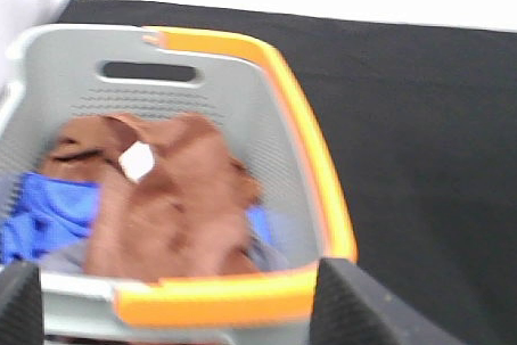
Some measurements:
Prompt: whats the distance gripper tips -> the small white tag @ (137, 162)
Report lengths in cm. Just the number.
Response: 40.6

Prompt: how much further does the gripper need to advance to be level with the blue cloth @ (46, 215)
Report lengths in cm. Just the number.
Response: 35.6

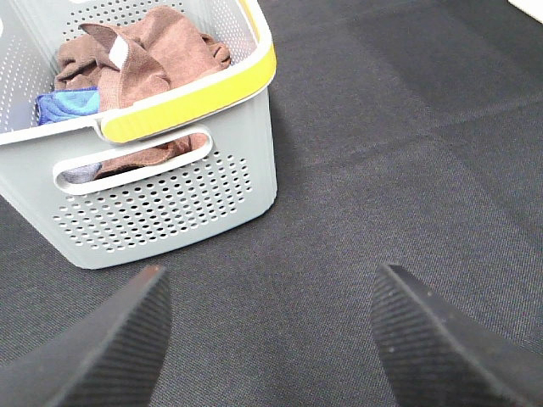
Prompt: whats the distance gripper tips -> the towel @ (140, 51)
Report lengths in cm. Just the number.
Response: 43.5

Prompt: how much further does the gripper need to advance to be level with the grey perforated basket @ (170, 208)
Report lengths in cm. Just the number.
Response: 24.8

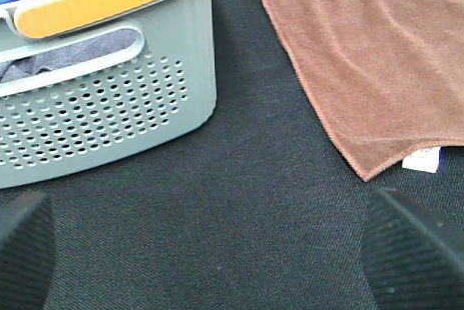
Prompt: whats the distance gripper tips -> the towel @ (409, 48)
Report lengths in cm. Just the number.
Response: 43.5

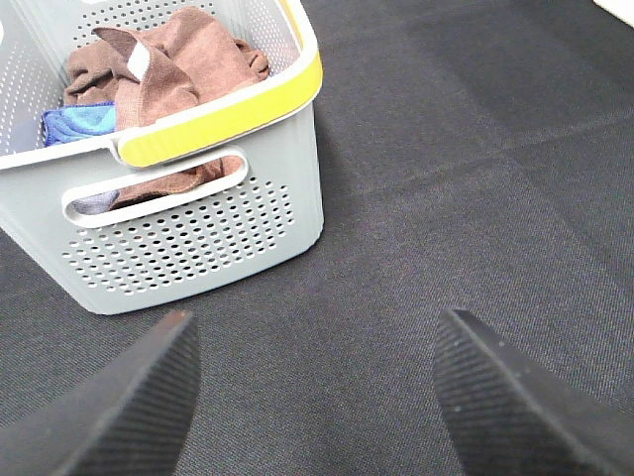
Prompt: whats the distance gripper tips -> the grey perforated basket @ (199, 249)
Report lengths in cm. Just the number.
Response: 28.1

